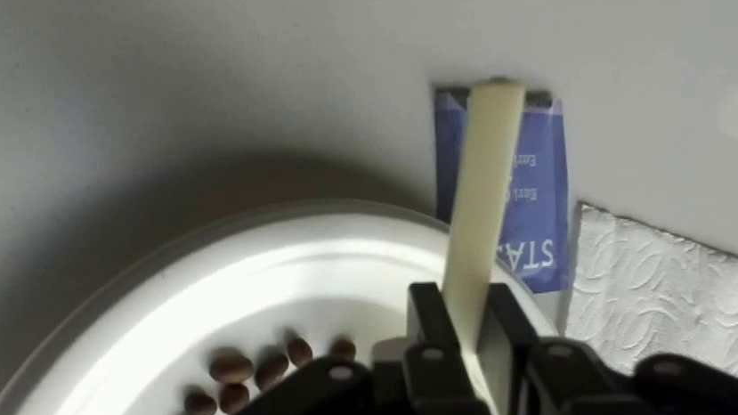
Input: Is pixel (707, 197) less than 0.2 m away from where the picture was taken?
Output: nope
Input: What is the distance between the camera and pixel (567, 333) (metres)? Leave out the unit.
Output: 0.270
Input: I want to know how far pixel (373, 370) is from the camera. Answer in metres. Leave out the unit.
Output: 0.131
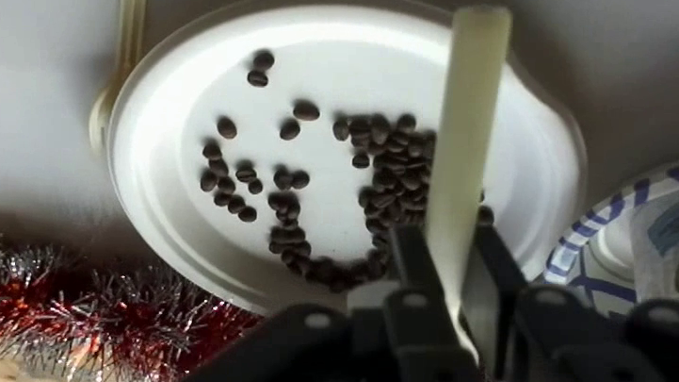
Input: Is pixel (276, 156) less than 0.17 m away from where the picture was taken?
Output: nope
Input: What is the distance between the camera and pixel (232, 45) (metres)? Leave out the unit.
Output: 0.272
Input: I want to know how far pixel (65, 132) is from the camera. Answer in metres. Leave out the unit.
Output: 0.333
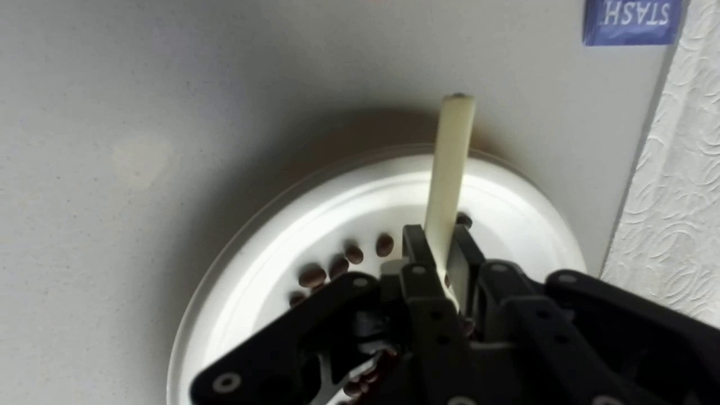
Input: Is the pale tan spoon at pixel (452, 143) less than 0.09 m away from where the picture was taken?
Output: nope
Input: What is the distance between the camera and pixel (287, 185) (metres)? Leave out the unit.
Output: 0.183
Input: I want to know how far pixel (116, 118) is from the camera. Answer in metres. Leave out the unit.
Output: 0.157
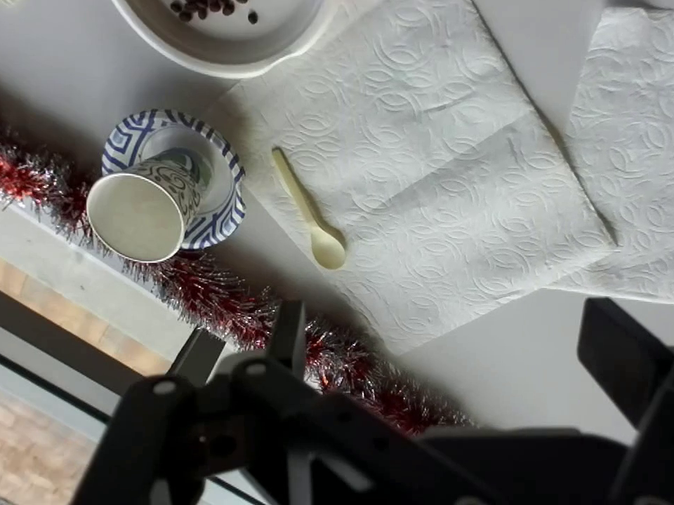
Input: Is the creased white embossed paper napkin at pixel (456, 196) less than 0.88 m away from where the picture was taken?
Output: yep
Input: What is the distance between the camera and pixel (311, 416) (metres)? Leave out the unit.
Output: 0.092
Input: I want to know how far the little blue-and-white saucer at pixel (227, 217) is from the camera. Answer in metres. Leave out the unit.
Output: 0.538
